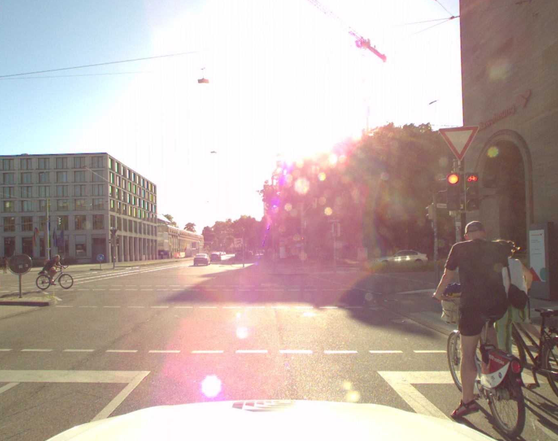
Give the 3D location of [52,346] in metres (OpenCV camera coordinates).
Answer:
(-3.80, 2.07, 6.23)

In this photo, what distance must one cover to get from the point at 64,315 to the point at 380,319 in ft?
25.6

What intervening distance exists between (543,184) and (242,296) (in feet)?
31.0

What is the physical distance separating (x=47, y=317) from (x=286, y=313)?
19.2 ft

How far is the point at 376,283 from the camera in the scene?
1854cm

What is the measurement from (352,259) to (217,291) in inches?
1346

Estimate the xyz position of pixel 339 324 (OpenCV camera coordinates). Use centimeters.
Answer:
(131, 228, 863)

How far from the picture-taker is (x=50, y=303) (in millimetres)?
11136

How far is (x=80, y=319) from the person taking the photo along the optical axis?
890 cm

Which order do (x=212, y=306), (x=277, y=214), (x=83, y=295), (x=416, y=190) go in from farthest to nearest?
(x=277, y=214)
(x=416, y=190)
(x=83, y=295)
(x=212, y=306)

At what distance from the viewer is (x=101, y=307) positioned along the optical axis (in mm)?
10874

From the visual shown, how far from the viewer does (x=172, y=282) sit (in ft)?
64.7

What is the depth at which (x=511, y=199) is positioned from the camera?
14.2 m

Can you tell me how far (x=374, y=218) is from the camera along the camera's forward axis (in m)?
42.5

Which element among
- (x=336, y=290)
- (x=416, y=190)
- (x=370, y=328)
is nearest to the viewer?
(x=370, y=328)

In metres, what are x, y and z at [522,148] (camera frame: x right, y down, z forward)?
(6.83, -1.97, 11.71)

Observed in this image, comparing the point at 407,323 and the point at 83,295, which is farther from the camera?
the point at 83,295

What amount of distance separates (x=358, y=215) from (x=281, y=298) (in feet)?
104

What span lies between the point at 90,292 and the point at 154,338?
31.3ft

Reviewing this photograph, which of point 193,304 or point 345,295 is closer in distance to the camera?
point 193,304

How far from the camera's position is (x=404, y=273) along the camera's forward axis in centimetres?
2346

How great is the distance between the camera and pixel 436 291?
4.25 metres

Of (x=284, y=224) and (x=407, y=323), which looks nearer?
(x=407, y=323)
